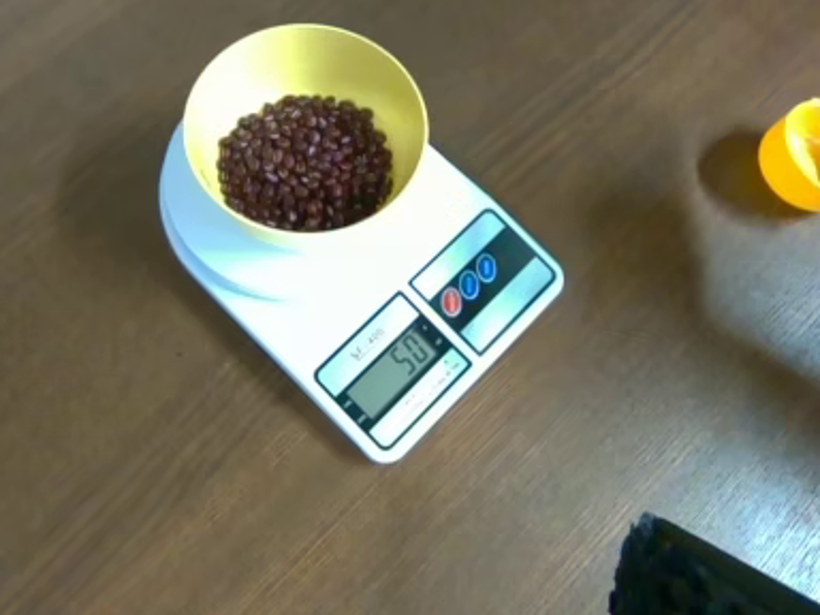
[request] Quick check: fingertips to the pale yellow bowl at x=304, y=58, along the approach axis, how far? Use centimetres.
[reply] 32.2 centimetres
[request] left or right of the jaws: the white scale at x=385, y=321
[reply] right
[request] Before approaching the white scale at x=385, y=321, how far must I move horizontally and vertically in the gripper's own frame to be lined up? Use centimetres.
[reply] right 4.1 centimetres, down 10.0 centimetres
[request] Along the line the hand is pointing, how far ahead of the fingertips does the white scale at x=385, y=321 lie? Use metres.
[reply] 0.260 metres
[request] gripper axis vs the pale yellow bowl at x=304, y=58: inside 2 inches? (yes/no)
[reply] yes
